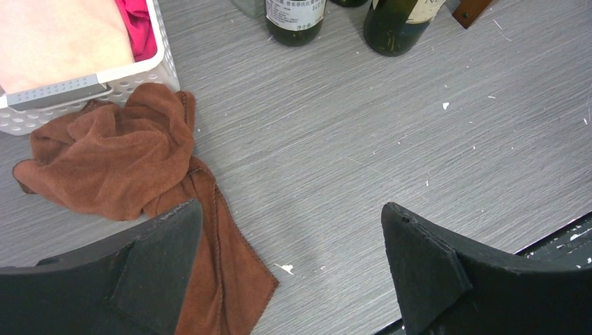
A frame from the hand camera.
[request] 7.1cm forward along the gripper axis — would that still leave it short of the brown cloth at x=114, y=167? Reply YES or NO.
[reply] YES
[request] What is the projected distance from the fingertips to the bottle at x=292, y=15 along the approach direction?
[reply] To be level with the bottle at x=292, y=15, the gripper must still advance 25.8cm.
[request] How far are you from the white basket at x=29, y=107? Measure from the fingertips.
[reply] Distance from the claw tips to the white basket at x=29, y=107 is estimated at 29.5cm.
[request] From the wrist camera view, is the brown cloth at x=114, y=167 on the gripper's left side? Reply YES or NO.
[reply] YES
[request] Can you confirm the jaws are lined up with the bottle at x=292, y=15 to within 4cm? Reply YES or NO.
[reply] YES
